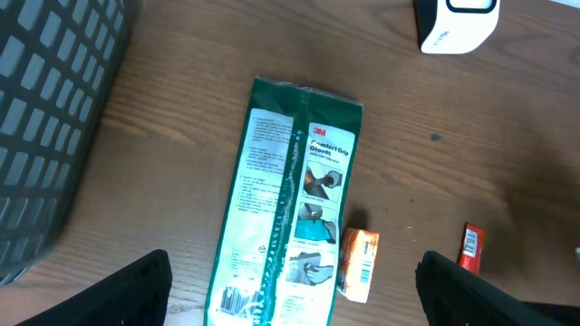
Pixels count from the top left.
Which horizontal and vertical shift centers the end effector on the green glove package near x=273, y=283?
0.02 meters to the left and 0.18 meters down.

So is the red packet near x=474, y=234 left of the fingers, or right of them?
Right.

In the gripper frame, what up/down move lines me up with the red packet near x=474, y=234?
0.19 meters down.

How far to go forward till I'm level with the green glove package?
0.15 meters.

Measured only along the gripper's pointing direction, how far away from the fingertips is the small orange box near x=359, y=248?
0.18 meters.

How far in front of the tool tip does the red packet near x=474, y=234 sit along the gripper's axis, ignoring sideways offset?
0.24 meters.

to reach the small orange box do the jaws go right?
Yes.

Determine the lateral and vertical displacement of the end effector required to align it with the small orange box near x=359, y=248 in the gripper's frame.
0.07 meters to the right and 0.15 meters down.

